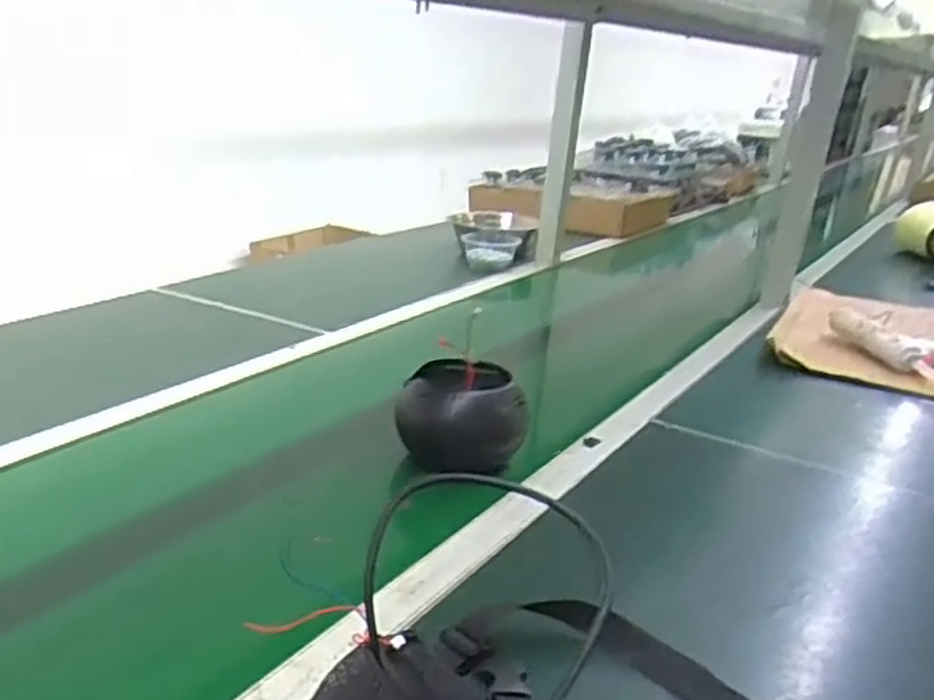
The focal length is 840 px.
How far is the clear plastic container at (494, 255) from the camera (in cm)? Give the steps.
Opposite edges: (460, 238), (521, 244)
True span: about 11.8 cm
Apparent span = sqrt((521 - 460)^2 + (244 - 238)^2) = 61 px
Distance = focal length * true span / apparent span = 840 * 11.8 / 61 = 162.5 cm
